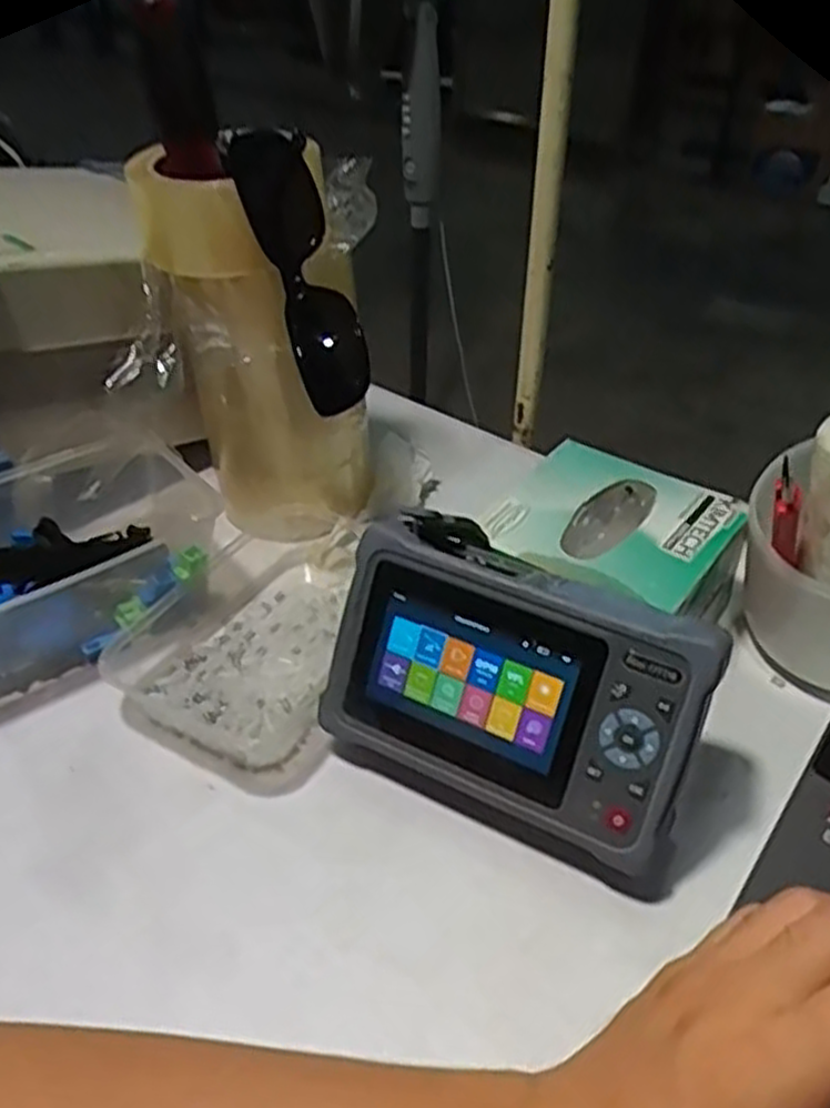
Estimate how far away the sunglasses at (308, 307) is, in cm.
45.5
